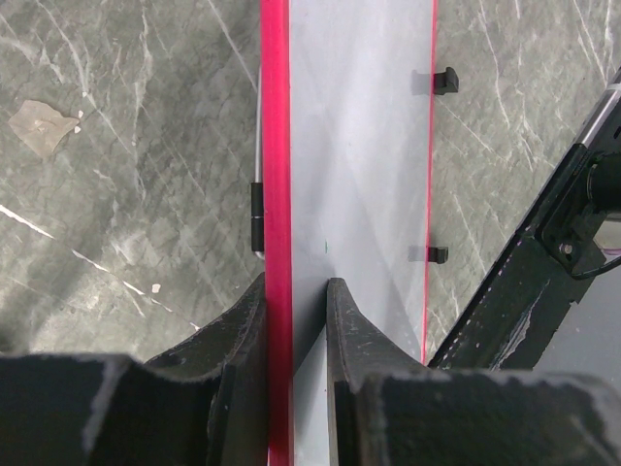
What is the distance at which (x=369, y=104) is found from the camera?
175mm

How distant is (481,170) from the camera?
405 mm

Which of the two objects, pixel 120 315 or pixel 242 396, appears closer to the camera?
pixel 242 396

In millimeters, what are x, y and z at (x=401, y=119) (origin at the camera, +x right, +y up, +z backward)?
(51, 63, -232)

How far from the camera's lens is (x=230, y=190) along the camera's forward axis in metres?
0.32

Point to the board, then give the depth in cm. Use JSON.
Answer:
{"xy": [358, 146], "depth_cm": 16.4}

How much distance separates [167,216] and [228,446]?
265 millimetres

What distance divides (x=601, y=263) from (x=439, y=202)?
0.24 meters

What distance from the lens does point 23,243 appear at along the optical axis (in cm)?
28.0

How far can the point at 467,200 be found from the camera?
0.40 m

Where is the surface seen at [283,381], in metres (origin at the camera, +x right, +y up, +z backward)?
(-0.007, -0.041, -0.116)

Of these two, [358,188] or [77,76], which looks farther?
[77,76]

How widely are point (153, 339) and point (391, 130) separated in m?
0.23

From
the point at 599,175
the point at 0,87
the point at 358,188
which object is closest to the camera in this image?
the point at 358,188

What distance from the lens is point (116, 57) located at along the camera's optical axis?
0.937ft

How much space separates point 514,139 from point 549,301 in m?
0.18

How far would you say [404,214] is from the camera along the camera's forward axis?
9.70 inches

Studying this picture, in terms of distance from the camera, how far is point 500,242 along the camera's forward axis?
16.66 inches
